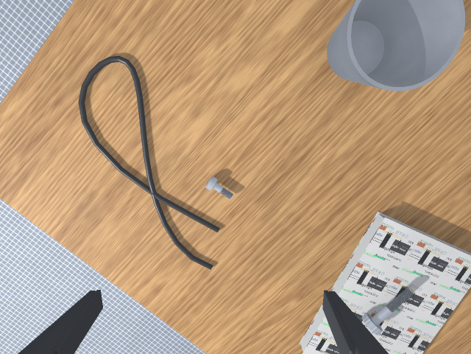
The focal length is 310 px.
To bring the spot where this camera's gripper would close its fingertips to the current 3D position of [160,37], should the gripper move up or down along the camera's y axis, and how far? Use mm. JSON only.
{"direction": "up", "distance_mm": 187}

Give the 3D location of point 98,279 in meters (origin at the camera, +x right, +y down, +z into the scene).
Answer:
(-0.563, 0.423, 1.261)

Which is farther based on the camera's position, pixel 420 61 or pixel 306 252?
pixel 306 252

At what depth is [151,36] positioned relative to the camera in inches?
12.25

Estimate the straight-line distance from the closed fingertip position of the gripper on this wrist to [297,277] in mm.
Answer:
291

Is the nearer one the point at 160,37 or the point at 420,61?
the point at 420,61

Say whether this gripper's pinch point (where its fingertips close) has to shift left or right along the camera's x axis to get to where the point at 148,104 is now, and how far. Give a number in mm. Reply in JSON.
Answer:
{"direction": "left", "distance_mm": 85}

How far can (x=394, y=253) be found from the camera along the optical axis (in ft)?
1.151

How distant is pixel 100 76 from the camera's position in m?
0.321

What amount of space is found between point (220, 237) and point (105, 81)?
0.215 meters

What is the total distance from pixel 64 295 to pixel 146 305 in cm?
112.2

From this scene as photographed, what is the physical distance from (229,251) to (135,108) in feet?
0.645

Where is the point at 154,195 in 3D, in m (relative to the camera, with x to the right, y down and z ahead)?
(-0.091, 0.020, 0.346)

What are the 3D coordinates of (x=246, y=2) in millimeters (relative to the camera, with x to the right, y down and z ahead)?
(11, -173, 304)

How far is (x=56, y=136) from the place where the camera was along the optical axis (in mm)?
336

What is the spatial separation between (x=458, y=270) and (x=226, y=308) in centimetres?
28.0

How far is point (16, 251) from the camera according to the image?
1228 millimetres

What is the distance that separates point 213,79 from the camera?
322 millimetres

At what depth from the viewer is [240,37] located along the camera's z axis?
0.312 m

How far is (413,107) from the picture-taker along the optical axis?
329mm

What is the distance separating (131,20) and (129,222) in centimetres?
21.9

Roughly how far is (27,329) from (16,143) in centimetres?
137.2

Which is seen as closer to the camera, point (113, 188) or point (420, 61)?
point (420, 61)

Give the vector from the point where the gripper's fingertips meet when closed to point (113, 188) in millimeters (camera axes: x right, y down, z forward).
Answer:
(-131, -33, 237)

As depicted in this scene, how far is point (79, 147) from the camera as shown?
33.9 centimetres
